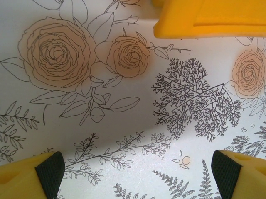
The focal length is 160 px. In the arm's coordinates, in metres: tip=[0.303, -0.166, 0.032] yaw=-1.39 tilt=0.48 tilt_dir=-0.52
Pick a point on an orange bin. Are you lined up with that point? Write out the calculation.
Orange bin: pixel (207, 19)
Spot straight below the gripper: (129, 147)
Gap right in the image ~ 0.031 m
Gap up in the image ~ 0.074 m
Image right, in the arm's axes = (cos(yaw), sin(yaw)) = (cos(-1.39), sin(-1.39)) = (0.180, -0.984)
Image up, in the arm's axes = (-sin(yaw), cos(yaw)) = (0.984, 0.180)
Move = gap right * image right + gap up * image up = 0.031 * (0.180, -0.984) + 0.074 * (0.984, 0.180) = (0.078, -0.017) m
New position = tip + move = (0.303, -0.166) + (0.078, -0.017) = (0.381, -0.183) m
Length of the move = sqrt(0.078**2 + (-0.017)**2) = 0.080 m
Lined up (within 0.02 m)? 0.080 >= 0.02, so no
